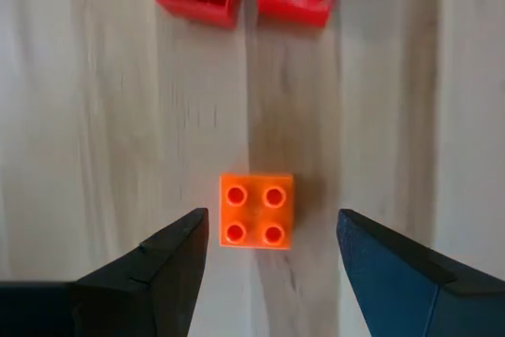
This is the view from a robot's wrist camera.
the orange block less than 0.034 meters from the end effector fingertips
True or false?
true
